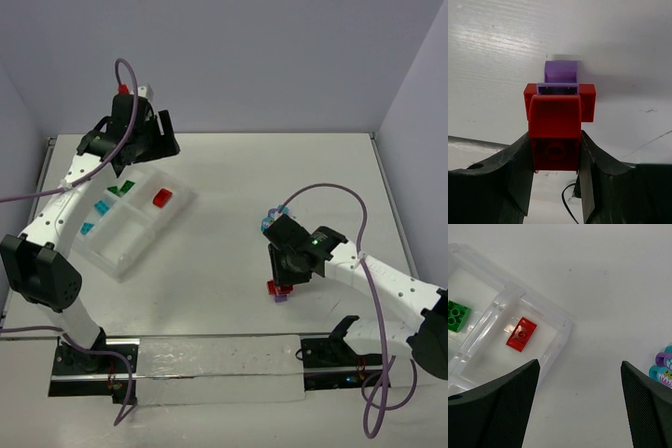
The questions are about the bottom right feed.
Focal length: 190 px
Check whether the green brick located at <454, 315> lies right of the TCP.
no
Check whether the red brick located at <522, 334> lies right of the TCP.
no
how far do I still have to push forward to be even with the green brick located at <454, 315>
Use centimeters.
15.4 cm
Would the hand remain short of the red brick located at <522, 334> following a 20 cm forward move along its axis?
no
